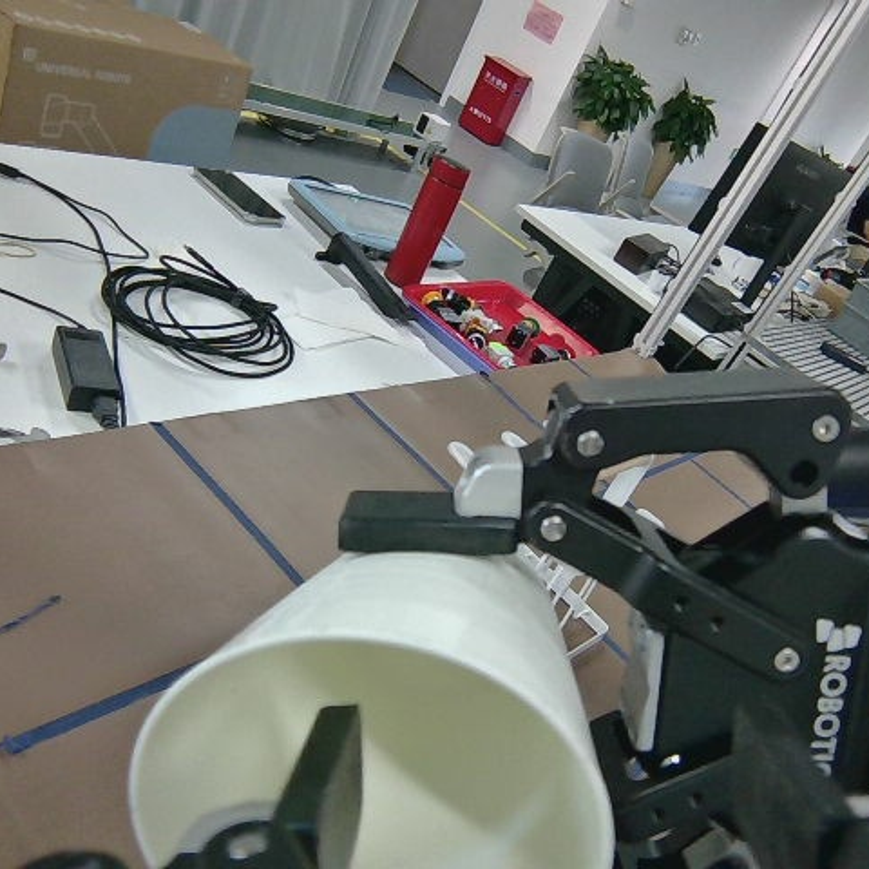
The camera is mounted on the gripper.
Measure the sideways offset of the cup near (x=444, y=643) from the jaws. [centimeters] 2.0 centimeters left.
wrist view, fingers at the cup near (x=444, y=643), up or down? Up.
What's the range from the camera to the cup near (x=444, y=643)? [centimeters] 13.1 centimeters.
